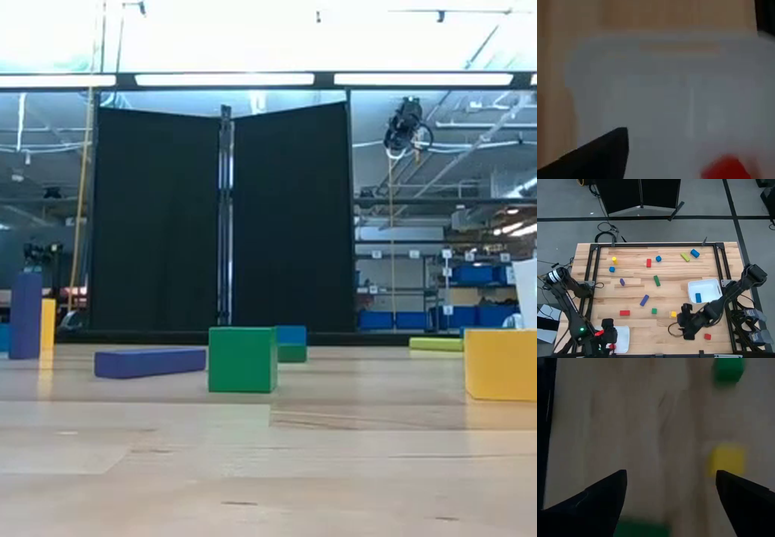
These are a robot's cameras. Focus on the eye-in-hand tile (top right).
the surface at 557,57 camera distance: 24 cm
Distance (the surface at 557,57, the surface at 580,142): 8 cm
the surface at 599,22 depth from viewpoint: 24 cm
